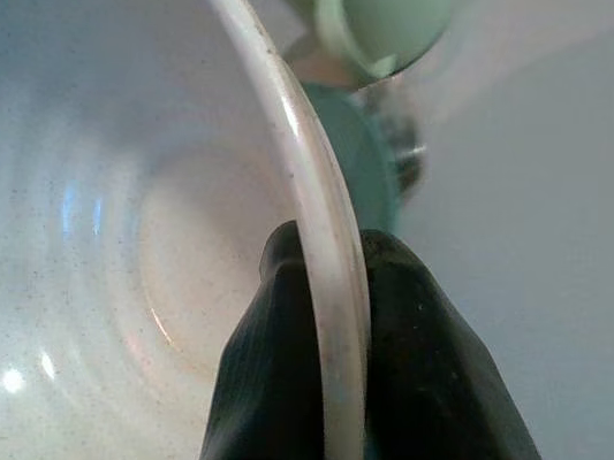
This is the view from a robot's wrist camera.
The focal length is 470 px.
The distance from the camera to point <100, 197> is 14.1 cm.
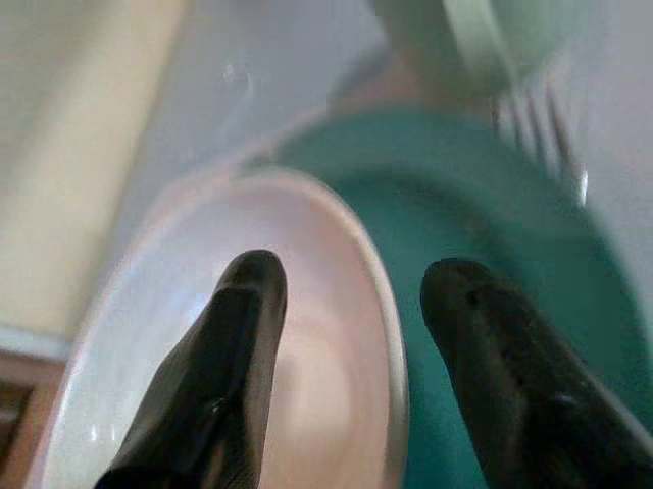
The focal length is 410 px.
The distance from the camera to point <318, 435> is 13.9 cm.
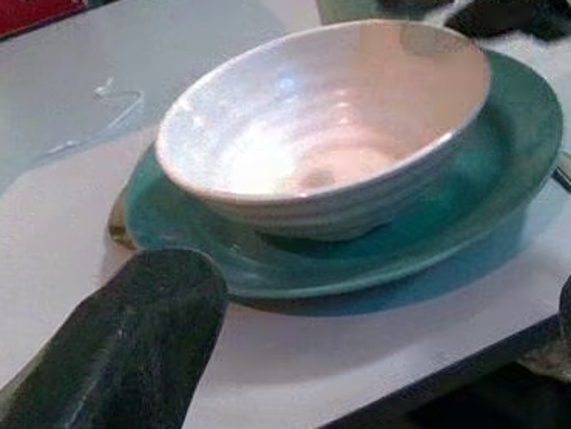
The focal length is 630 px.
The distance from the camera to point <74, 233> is 39.2 cm.
